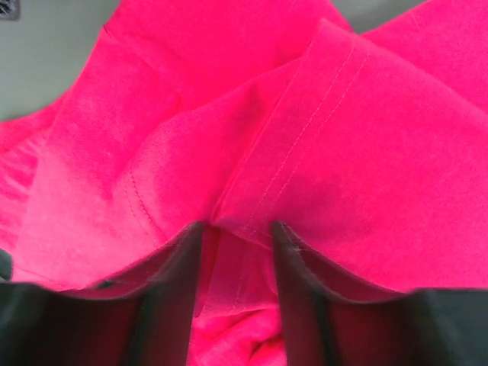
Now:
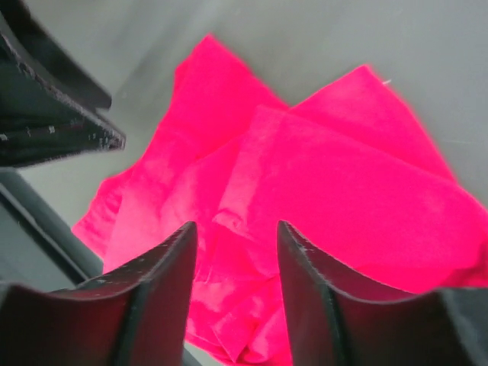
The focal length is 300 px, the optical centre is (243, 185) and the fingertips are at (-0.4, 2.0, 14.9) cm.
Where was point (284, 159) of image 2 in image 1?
[350, 129]
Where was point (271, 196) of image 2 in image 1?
[318, 190]
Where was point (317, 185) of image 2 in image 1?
[396, 179]
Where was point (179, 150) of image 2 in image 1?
[145, 85]
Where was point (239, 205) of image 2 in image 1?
[259, 199]
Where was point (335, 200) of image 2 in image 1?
[418, 204]
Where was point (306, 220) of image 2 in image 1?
[367, 231]
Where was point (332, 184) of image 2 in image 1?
[419, 178]
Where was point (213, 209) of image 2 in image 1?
[209, 199]
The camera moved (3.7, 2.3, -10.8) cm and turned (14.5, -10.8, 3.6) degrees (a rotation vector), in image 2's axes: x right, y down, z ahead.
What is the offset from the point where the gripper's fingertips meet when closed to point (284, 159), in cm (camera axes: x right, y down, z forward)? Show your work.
Match in image 1: (350, 129)
Lens distortion: small
Corrected for the turn = (350, 129) rotated by (-14.5, 10.8, -3.6) degrees = (415, 195)
Shift in x = 415 − 284 = 131 px
Pixels from centre = 415 − 243 = 172 px
Depth = (focal length × move right − pixels from centre × move ahead) ÷ shift = (300 × 3.7 − 172 × (-10.8)) ÷ 131 = (1110 − (-1857.6)) ÷ 131 = 2967.6 ÷ 131 = 22.7 cm
Right of the camera = (x − centre x) × depth ÷ focal length = (284 − 243) × 22.7 ÷ 300 = 3.1 cm
Down from the camera = (y − centre y) × depth ÷ focal length = (159 − 185) × 22.7 ÷ 300 = -2.0 cm
Offset = (right, down, depth) − fingertips = (3.1, -2.0, 22.7) − (-0.4, 2.0, 14.9) = (3.5, -4.0, 7.8) cm
Would closing now pinch that exact spot? no
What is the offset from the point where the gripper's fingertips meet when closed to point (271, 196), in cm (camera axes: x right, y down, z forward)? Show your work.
Match in image 1: (318, 190)
Lens distortion: small
Corrected for the turn = (318, 190) rotated by (-14.5, 10.8, -3.6) degrees = (389, 264)
Shift in x = 389 − 271 = 118 px
Pixels from centre = 389 − 243 = 146 px
Depth = (focal length × move right − pixels from centre × move ahead) ÷ shift = (300 × 3.7 − 146 × (-10.8)) ÷ 118 = (1110 − (-1576.8)) ÷ 118 = 2686.8 ÷ 118 = 22.8 cm
Right of the camera = (x − centre x) × depth ÷ focal length = (271 − 243) × 22.8 ÷ 300 = 2.1 cm
Down from the camera = (y − centre y) × depth ÷ focal length = (196 − 185) × 22.8 ÷ 300 = 0.8 cm
Offset = (right, down, depth) − fingertips = (2.1, 0.8, 22.8) − (-0.4, 2.0, 14.9) = (2.5, -1.2, 7.9) cm
Would closing now pinch that exact spot? no
